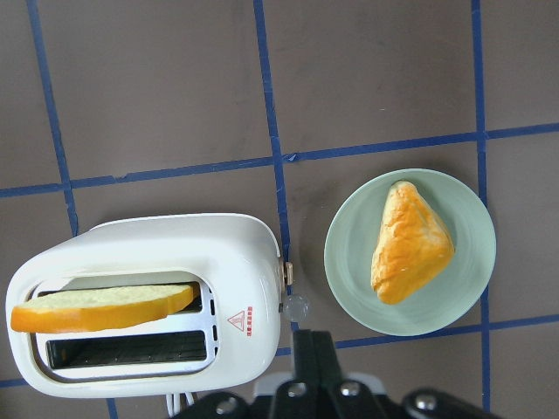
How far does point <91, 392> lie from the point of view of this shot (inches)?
That's 13.2 in.
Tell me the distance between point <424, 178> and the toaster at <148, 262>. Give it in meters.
~0.307 m
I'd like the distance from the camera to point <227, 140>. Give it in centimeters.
Point <227, 140> sits about 46.2 cm away.
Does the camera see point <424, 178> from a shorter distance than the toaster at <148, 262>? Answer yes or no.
no
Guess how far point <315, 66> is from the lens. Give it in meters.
It's about 0.450 m away.
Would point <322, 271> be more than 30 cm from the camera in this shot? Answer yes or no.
yes
